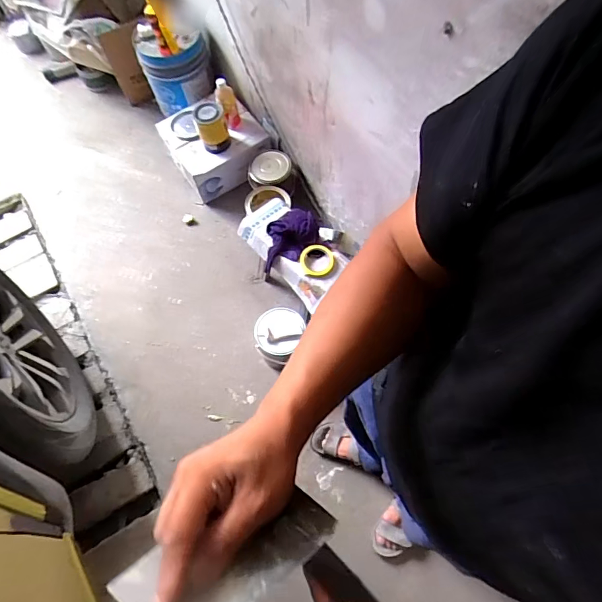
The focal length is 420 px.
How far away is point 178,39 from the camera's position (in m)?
1.545

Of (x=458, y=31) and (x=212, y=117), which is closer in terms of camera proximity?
(x=458, y=31)

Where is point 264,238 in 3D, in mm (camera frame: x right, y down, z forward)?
(-114, -194, 1304)

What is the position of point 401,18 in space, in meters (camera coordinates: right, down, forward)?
(0.195, -0.553, 0.819)

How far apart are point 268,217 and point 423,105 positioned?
619mm

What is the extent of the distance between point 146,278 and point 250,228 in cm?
48.8

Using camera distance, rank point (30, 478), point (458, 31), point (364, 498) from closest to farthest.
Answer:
1. point (458, 31)
2. point (30, 478)
3. point (364, 498)

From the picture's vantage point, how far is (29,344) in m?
1.273

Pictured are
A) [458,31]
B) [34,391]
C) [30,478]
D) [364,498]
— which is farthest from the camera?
[364,498]

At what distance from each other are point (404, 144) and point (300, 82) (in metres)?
0.401

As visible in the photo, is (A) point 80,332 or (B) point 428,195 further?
(A) point 80,332

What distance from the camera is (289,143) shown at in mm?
1465

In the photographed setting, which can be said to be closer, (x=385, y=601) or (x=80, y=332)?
(x=385, y=601)

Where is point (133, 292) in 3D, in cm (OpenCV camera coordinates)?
(-60.5, -3.0, 151.1)

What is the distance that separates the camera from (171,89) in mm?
1649

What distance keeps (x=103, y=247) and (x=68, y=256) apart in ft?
0.465

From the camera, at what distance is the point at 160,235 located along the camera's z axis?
5.201 ft

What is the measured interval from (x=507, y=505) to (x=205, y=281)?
133.1 cm

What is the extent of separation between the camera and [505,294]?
255 mm

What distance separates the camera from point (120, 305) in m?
1.496

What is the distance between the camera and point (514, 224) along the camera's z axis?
24.4 cm

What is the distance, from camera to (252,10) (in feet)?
3.867

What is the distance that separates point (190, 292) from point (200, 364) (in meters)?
0.267
